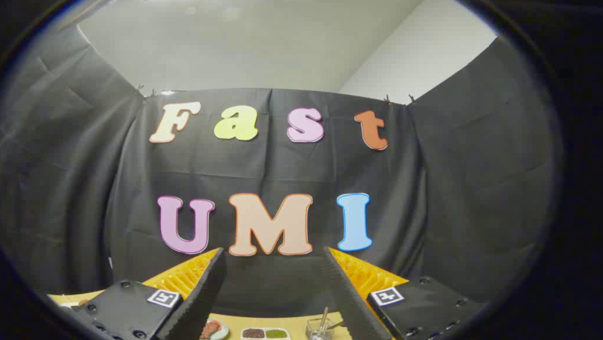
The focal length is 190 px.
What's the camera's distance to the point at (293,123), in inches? 30.6 inches
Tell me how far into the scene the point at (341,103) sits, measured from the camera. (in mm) 853 millimeters
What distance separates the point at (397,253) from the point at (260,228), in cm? 57.2 centimeters
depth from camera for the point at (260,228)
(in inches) 26.2 inches
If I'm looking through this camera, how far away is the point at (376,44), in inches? 45.5 inches
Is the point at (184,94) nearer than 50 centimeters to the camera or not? no
